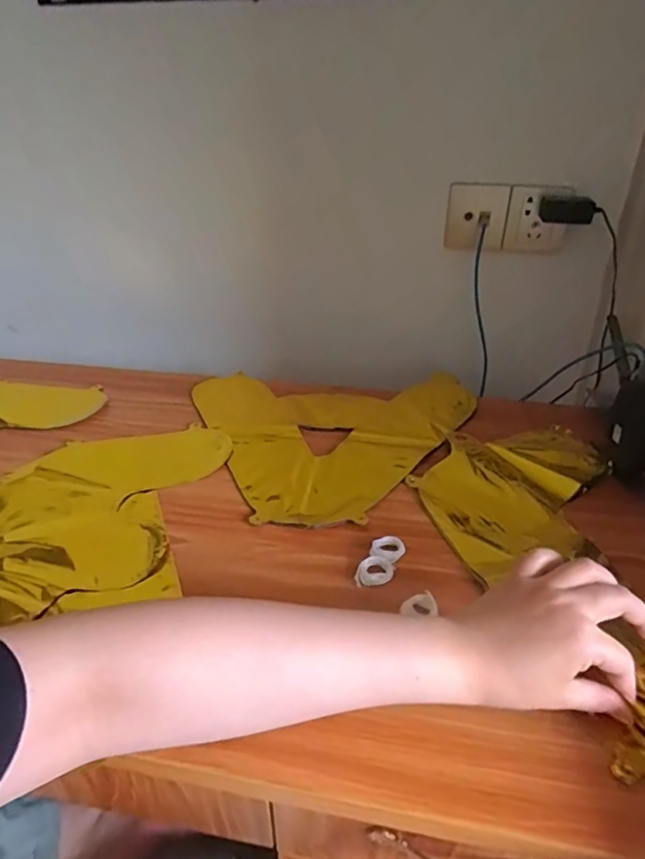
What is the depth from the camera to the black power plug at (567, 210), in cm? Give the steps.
Edges: (538, 209), (597, 210)
True span across the line of sight ≈ 8.1 cm
Span in the image = sqrt((597 - 538)^2 + (210 - 209)^2) = 59 px
Focal length ≈ 550 px
Depth = focal length * true span / span in the image = 550 * 8.1 / 59 = 75.5 cm
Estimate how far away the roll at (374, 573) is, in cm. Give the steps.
Edges: (355, 571), (394, 571)
True span across the line of sight ≈ 3.5 cm
Span in the image = 394 - 355 = 39 px
Depth = focal length * true span / span in the image = 550 * 3.5 / 39 = 49.4 cm
